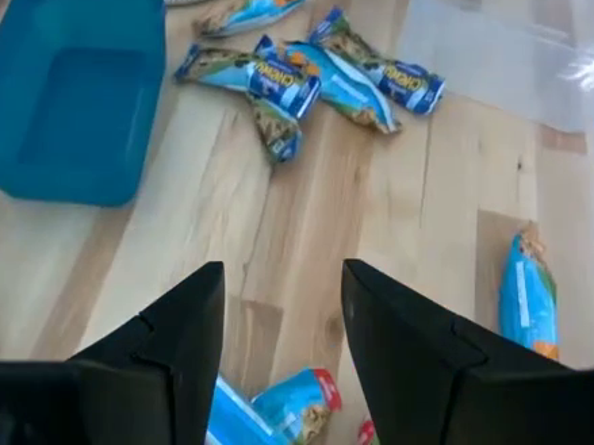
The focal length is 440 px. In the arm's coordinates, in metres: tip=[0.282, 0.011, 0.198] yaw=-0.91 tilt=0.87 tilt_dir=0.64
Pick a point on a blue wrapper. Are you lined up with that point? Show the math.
Blue wrapper: at (413, 87)
Where the gripper would land if lowered straight down: (256, 391)
Error right in the picture ≈ 0.138 m
Error up in the picture ≈ 0.241 m
Picture right, in the arm's axes = (cos(yaw), sin(yaw)) = (cos(-0.91), sin(-0.91)) = (0.614, -0.790)
Picture up, in the arm's axes = (-sin(yaw), cos(yaw)) = (0.790, 0.614)
Move = error right × picture right + error up × picture up = 0.138 × (0.614, -0.790) + 0.241 × (0.790, 0.614) = (0.275, 0.039) m
Target = tip + move = (0.282, 0.011) + (0.275, 0.039) = (0.557, 0.050) m
Distance to move = √(0.275² + 0.039²) = 0.278 m
Lined up (within 0.02 m)? 0.278 ≥ 0.02, so no
